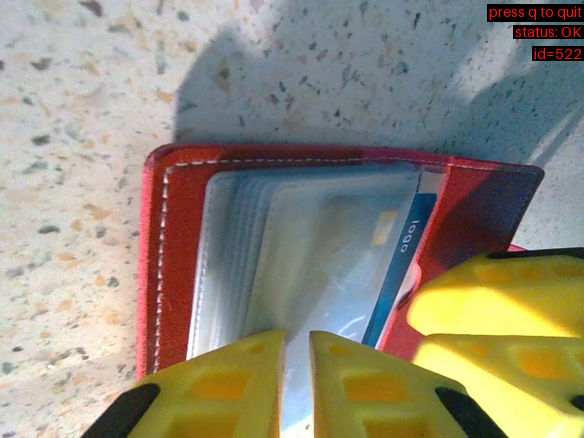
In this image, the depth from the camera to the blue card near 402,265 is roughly 121 mm.
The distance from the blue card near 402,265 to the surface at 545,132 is 127 mm.
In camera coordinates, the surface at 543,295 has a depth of 113 mm.
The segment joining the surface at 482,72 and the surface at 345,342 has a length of 104 mm.
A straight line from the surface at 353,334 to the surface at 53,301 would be 88 mm long.
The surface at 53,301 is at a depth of 67 mm.
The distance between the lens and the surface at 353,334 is 119 mm.
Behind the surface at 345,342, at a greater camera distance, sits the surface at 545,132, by 102 mm.
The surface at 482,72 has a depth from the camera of 122 mm.
